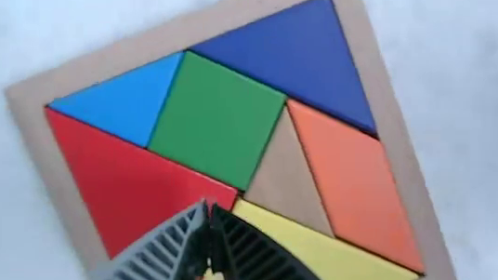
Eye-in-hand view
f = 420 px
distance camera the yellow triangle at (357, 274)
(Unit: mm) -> About 145 mm
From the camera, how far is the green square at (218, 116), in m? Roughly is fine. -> About 0.14 m
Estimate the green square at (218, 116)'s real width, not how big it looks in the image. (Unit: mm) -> About 35 mm
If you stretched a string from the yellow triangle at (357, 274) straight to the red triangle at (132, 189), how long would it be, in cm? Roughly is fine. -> About 8 cm
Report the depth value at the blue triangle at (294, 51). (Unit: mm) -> About 134 mm
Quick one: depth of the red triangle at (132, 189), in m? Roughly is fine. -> About 0.14 m
